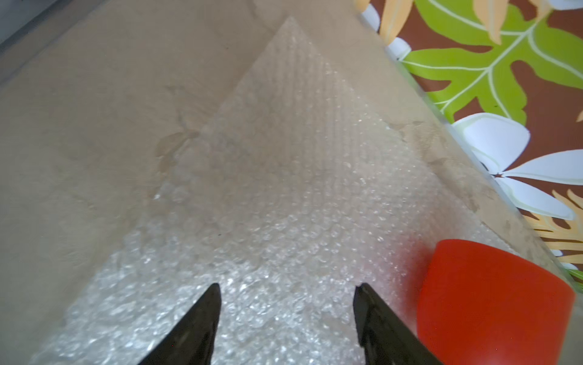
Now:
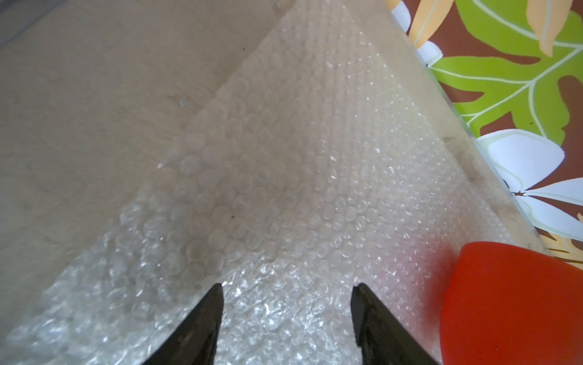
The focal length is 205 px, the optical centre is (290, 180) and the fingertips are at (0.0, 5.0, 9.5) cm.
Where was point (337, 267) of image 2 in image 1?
[315, 271]
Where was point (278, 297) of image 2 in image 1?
[262, 300]
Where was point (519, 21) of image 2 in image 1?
[469, 15]
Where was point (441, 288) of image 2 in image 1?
[418, 284]
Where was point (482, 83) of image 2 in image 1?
[448, 72]
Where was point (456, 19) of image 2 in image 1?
[417, 16]
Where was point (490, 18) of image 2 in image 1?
[445, 14]
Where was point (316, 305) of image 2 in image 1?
[297, 304]
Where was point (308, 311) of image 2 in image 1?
[289, 310]
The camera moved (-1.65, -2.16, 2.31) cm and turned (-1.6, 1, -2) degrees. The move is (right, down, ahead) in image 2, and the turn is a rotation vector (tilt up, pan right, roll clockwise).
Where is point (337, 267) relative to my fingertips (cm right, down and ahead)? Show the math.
Same point in image 1: (315, 271)
Lens distortion: small
Corrected for the turn = (315, 271) rotated by (1.6, -1, 2) degrees = (308, 265)
Disparity in x = 308 - 337 = -29 px
Pixels from centre = 308 - 290 = 18 px
Depth = (focal length × move right - pixels from centre × move ahead) / disparity = (205 × (-1.65) - 18 × 2.31) / (-29) = (-338.25 - 41.58) / (-29) = -379.83 / (-29) = 13.1 cm
Right of the camera ≈ 3.0 cm
Down from the camera ≈ 5.2 cm
Offset = (right, down, depth) - fingertips = (3.0, 5.2, 13.1) - (0.0, 5.0, 9.5) = (3.0, 0.2, 3.6) cm
Between the fingers? no
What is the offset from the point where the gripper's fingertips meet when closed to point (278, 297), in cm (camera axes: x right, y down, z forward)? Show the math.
Same point in image 1: (262, 300)
Lens distortion: small
Corrected for the turn = (262, 300) rotated by (1.6, -1, 2) degrees = (255, 292)
Disparity in x = 255 - 278 = -23 px
Pixels from centre = 255 - 290 = -35 px
Depth = (focal length × move right - pixels from centre × move ahead) / disparity = (205 × (-1.65) - (-35) × 2.31) / (-23) = (-338.25 - (-80.85)) / (-23) = -257.4 / (-23) = 11.2 cm
Right of the camera ≈ -0.6 cm
Down from the camera ≈ 6.0 cm
Offset = (right, down, depth) - fingertips = (-0.6, 6.0, 11.2) - (0.0, 5.0, 9.5) = (-0.6, 1.0, 1.7) cm
Between the fingers? maybe
